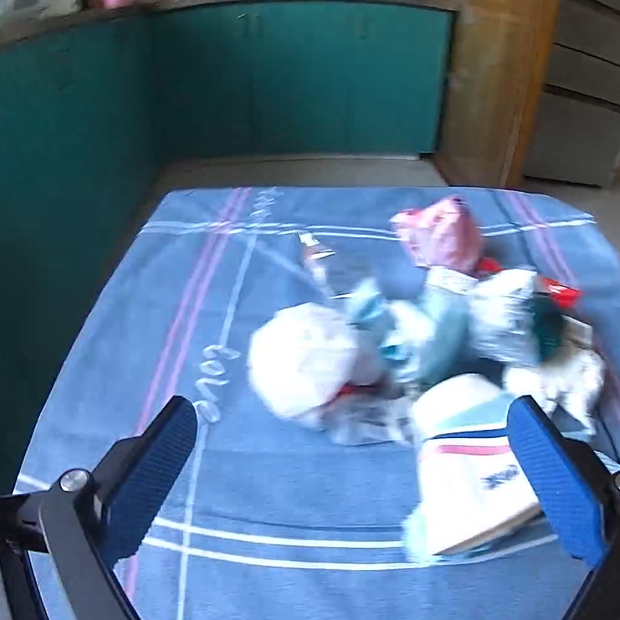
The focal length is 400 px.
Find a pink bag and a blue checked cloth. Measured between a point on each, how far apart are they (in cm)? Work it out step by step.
Pink bag: pixel (438, 236), depth: about 32.6 cm
Blue checked cloth: pixel (275, 579), depth: about 16.0 cm
Gap across the image: about 22.5 cm
Depth gap = 32.6 - 16.0 = 16.6 cm
Distance = sqrt(gap across the image^2 + depth gap^2) = sqrt(22.5^2 + 16.6^2) = 28.0 cm
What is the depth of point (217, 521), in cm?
18.2
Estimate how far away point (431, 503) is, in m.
0.173
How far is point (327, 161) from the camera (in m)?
1.729
